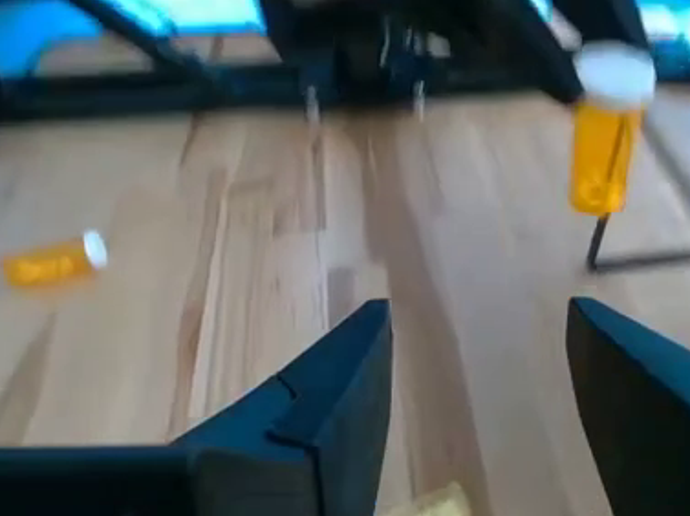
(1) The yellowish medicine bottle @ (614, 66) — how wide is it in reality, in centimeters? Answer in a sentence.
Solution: The yellowish medicine bottle @ (614, 66) has a width of 2.2 centimeters.
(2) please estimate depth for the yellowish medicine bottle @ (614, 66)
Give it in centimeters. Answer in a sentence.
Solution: The yellowish medicine bottle @ (614, 66) appears at a camera distance of 20.4 centimeters.
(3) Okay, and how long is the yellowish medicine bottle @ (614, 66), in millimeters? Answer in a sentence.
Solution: At its longest, the yellowish medicine bottle @ (614, 66) measures roughly 65 millimeters.
